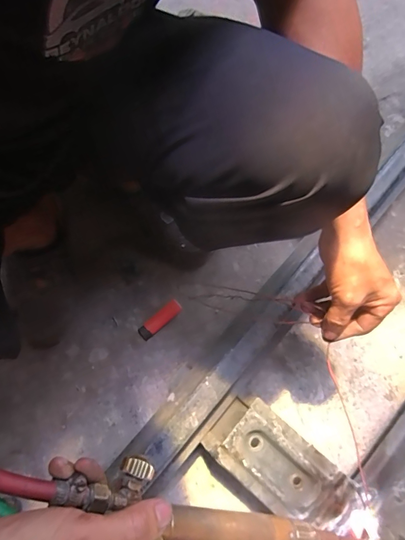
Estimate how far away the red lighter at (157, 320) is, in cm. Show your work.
Edges: (140, 336), (178, 303)
Physical size ≈ 8.4 cm
Size in the image = √((178 − 140)² + (336 − 303)²) = 50 px
Focal length ≈ 360 px
Distance = focal length × physical size / size in the image = 360 × 8.4 / 50 = 60.5 cm
